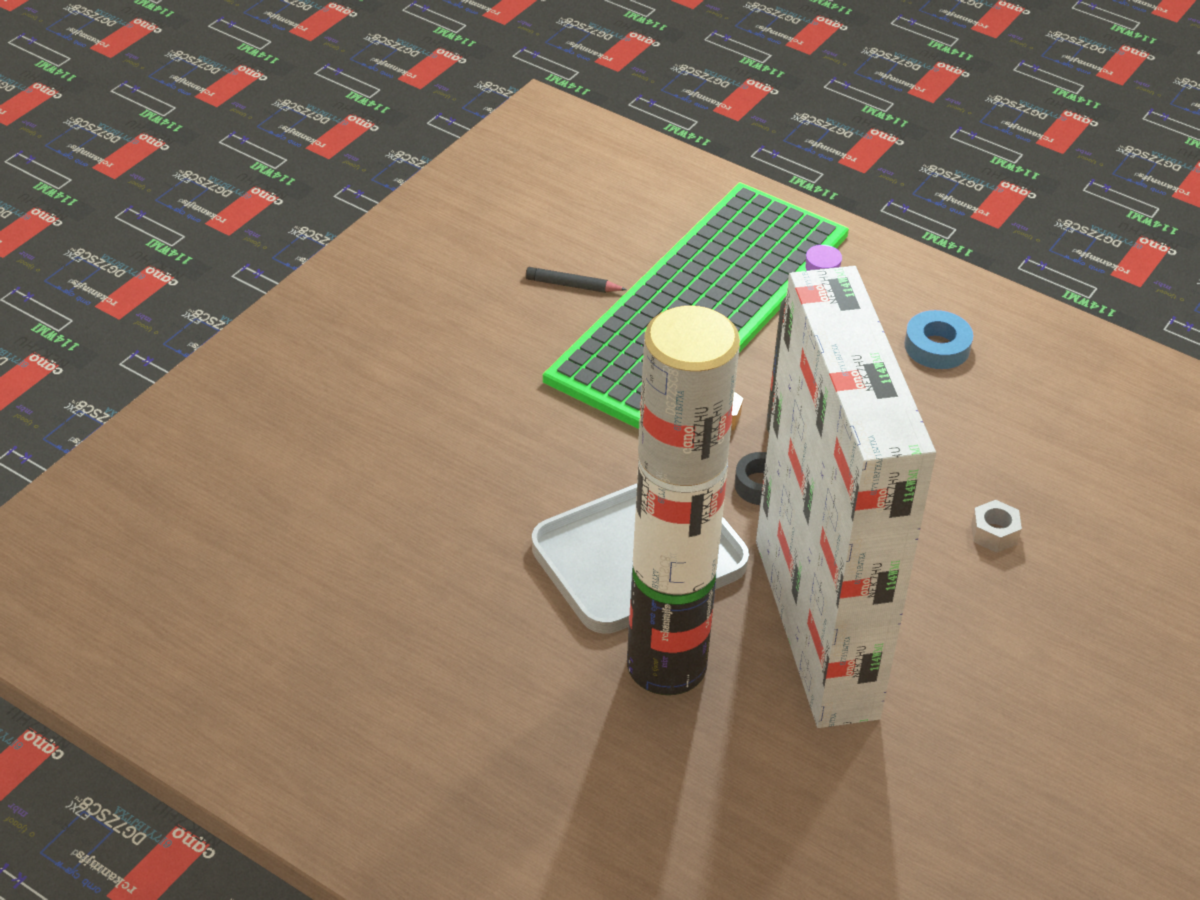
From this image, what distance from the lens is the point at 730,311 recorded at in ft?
6.294

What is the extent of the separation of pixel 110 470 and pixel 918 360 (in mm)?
758

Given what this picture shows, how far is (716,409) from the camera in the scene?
1386mm

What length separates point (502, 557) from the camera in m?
1.711

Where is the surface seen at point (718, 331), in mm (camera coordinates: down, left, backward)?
(-82, -82, -1375)

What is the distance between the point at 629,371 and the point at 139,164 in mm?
1682

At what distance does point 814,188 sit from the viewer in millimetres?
3293

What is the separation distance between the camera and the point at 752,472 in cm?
178.7

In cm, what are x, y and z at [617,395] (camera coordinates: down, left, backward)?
(-5.0, -1.6, -183.2)

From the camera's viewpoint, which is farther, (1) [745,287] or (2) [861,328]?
(1) [745,287]

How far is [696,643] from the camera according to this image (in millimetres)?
1569

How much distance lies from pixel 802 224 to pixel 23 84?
1906mm

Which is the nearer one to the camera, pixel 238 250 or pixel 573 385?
pixel 573 385

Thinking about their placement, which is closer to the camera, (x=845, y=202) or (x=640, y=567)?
(x=640, y=567)

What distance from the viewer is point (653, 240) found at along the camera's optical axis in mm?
2018

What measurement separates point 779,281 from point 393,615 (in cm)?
54.6

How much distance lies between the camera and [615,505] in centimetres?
175.3
